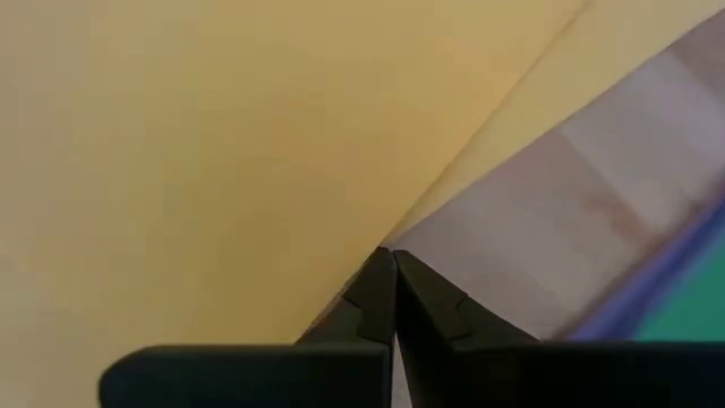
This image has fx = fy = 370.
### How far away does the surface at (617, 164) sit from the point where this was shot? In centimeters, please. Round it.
13 cm

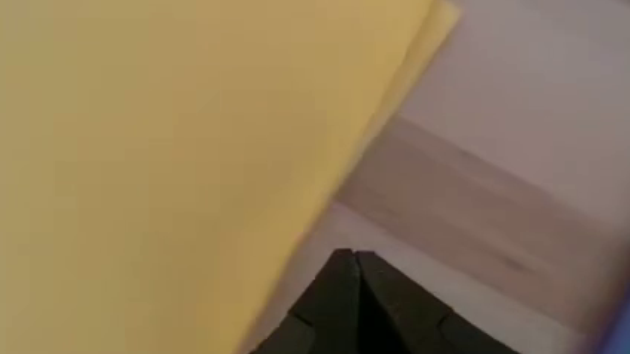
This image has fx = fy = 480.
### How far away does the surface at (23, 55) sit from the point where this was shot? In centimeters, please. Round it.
14 cm

